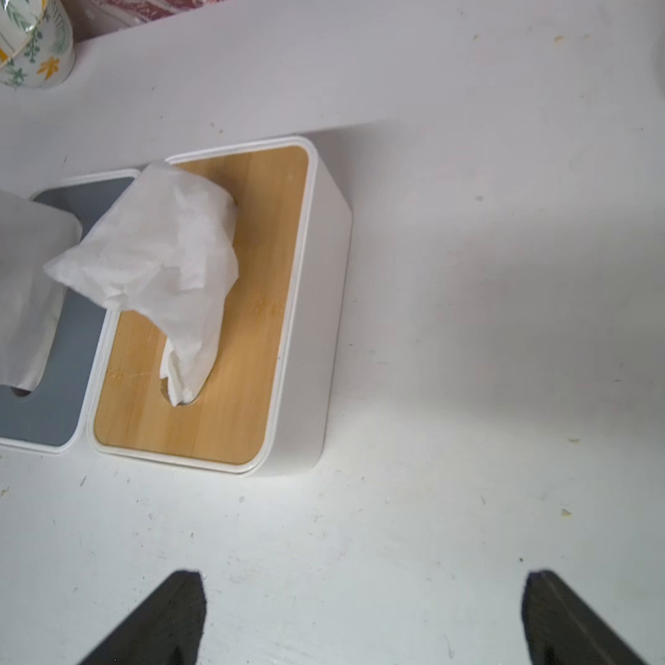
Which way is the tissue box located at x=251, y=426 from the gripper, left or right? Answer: Left.
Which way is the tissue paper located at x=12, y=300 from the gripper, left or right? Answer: Left.
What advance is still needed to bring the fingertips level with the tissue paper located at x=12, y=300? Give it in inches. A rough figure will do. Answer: 7in.
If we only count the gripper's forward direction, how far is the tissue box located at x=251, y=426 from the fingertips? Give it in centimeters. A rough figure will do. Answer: 10cm.
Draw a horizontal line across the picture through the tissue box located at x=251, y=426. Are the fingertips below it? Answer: Yes.
